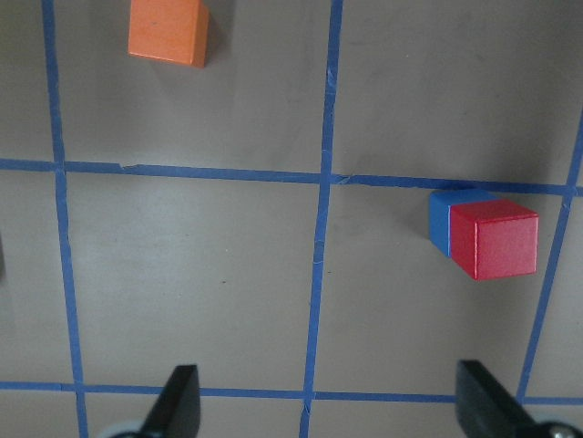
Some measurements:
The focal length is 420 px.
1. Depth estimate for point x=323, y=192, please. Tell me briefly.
About 0.401 m from the camera.
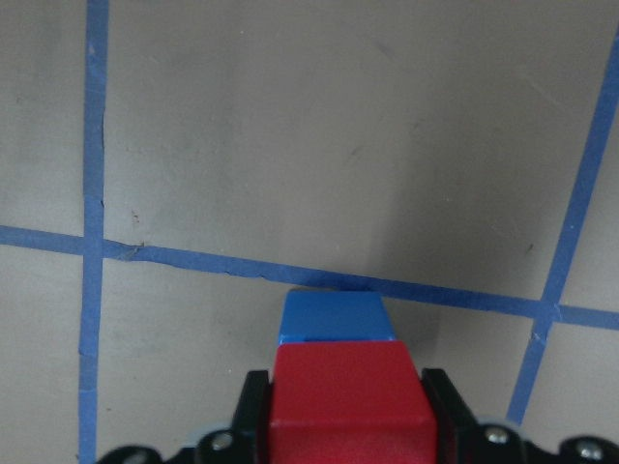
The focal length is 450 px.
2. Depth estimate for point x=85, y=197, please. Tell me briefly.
About 0.222 m from the camera.
